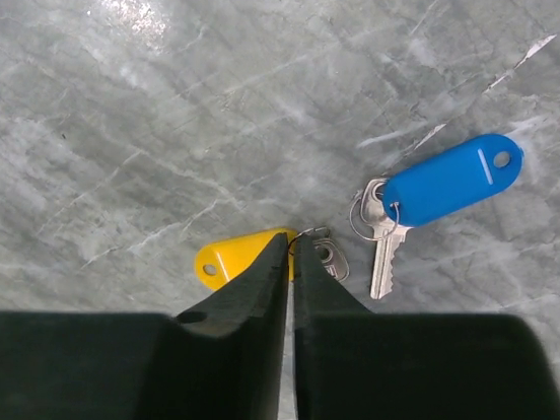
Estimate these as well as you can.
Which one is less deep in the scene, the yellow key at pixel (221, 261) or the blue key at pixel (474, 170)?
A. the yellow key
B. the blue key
B.
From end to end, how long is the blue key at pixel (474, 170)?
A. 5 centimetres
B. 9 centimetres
A.
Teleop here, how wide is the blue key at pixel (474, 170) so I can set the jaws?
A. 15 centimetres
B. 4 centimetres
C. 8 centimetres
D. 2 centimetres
D.
